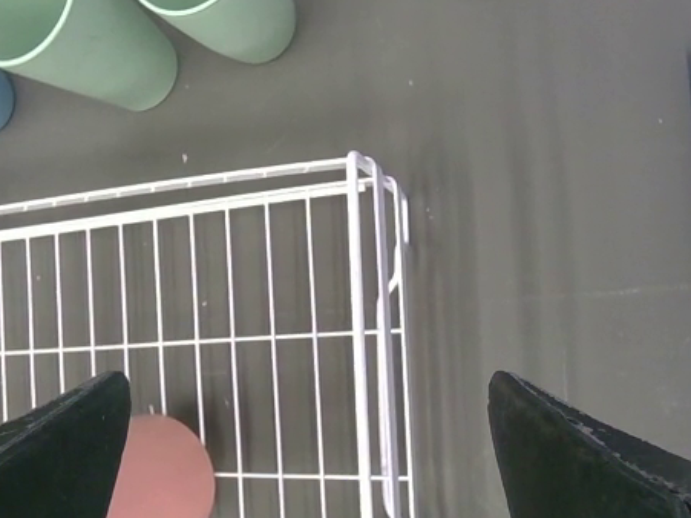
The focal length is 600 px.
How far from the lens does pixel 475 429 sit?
0.371 m

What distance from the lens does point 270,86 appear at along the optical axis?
1.392 feet

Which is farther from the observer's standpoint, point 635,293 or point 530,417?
point 635,293

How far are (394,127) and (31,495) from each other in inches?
13.40

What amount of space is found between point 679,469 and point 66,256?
458mm

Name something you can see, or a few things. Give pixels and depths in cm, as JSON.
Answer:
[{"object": "salmon cup", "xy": [155, 497], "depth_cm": 30.9}]

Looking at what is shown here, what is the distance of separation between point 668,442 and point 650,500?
312 millimetres

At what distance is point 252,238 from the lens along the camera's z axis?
42.0 cm

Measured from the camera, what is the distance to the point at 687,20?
0.359 metres

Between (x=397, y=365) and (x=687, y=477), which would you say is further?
(x=397, y=365)

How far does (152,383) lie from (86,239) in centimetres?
12.3

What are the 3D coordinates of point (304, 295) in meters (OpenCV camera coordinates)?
(-0.028, 0.025, 0.407)

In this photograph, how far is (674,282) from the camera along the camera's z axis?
350 millimetres

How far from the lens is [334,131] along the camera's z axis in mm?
410

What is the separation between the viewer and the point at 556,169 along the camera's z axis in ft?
1.218

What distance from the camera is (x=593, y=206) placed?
36.4 centimetres

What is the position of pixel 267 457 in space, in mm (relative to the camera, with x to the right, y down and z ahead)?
(-54, 137, 405)

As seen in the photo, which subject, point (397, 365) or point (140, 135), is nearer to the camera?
point (397, 365)
